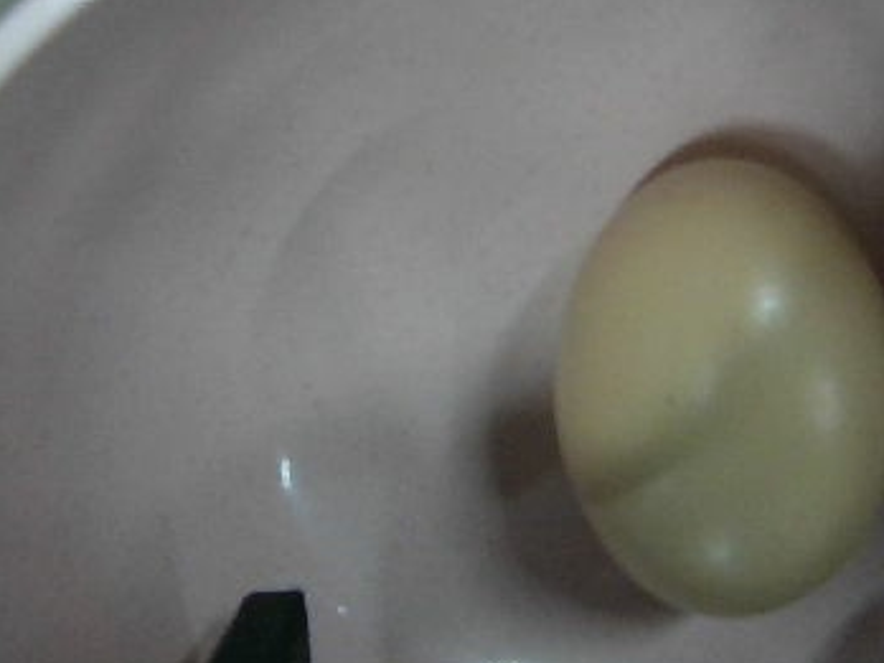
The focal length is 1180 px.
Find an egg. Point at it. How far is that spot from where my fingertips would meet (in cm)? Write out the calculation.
Where the fingertips would meet: pixel (659, 617), depth ≈ 16.0 cm
Egg: pixel (727, 369), depth ≈ 13.7 cm
Ahead = object depth - fingertip depth = 13.7 - 16.0 = -2.3 cm
Right of the fingertips ≈ 0.6 cm
Down from the fingertips ≈ -3.7 cm
Distance = √(ahead² + right² + down²) = √((-2.3)² + 0.6² + (-3.7)²) = 4.4 cm
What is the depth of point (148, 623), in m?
0.144
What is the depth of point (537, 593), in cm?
17.3
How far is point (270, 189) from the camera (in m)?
0.148
